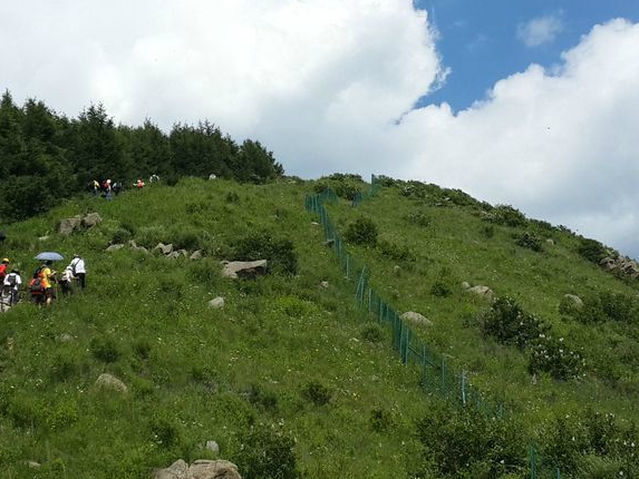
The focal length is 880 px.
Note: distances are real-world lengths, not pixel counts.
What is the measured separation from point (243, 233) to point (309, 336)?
40.2ft

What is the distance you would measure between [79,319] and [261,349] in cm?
550

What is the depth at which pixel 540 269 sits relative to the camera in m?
44.4

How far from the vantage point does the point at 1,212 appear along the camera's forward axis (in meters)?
43.6

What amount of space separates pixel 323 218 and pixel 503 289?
405 inches

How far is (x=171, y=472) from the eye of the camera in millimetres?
16885

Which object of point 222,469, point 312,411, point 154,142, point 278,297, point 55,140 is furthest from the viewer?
point 154,142

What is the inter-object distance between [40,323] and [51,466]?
29.6 ft

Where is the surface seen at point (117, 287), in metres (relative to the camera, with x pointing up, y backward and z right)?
(-1.62, -28.68, -6.73)

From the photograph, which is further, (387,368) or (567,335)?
(567,335)

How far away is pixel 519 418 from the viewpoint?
73.6 ft

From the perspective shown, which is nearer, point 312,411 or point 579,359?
point 312,411

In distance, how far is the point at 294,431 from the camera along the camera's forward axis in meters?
20.1

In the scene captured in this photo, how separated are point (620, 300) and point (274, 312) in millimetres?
17208

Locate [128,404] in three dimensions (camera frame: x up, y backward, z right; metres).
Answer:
(-3.84, -20.08, -4.45)

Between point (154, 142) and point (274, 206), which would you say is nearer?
point (274, 206)

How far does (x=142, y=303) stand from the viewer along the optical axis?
89.8ft

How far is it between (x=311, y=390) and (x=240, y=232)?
16.8 meters

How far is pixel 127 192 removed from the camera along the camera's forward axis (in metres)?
46.4

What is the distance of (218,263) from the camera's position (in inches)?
1288

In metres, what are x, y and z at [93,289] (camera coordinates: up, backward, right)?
(-1.65, -28.59, -7.54)

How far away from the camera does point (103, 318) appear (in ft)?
84.7

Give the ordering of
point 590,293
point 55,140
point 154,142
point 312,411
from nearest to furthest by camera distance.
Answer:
1. point 312,411
2. point 590,293
3. point 55,140
4. point 154,142
